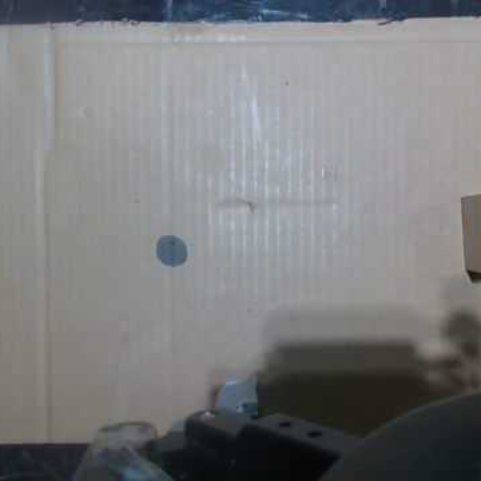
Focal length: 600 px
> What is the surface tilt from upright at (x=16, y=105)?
90°
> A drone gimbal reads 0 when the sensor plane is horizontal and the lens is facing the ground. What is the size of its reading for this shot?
3°
